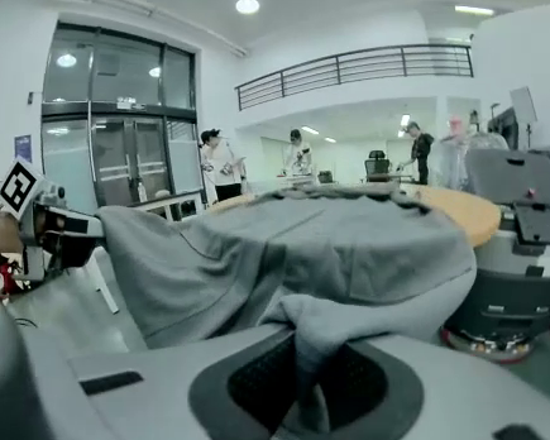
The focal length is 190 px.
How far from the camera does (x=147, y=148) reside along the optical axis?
12.565 feet

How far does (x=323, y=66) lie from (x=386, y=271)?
5.352 metres

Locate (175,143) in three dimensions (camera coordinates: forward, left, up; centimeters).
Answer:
(442.0, 249.9, 186.4)

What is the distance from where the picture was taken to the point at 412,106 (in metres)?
3.392

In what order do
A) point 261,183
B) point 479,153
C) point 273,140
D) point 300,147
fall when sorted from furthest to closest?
1. point 273,140
2. point 300,147
3. point 261,183
4. point 479,153

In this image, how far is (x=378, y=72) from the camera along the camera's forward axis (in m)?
3.237

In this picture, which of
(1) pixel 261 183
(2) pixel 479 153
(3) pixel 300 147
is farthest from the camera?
(3) pixel 300 147

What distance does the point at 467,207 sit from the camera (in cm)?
34.1

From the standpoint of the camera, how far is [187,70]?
433.9 cm

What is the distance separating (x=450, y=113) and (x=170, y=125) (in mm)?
6792

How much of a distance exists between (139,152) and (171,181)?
3.138ft

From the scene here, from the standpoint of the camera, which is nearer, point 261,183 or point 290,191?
point 290,191

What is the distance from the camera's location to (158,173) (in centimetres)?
410.6

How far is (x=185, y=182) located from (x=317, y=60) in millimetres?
4489

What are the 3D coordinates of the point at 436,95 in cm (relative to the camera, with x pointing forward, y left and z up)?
(258.8, -312.6, 261.4)

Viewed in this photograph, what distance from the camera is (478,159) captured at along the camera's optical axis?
1.766 ft

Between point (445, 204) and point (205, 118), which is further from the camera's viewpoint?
point (205, 118)

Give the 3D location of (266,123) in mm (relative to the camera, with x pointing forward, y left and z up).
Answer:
(5310, 322, 2823)

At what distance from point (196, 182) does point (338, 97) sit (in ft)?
13.512

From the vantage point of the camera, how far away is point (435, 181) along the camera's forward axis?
3.726ft

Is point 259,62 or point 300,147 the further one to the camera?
point 259,62

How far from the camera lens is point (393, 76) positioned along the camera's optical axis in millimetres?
2988

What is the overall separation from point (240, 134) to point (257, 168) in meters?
1.245
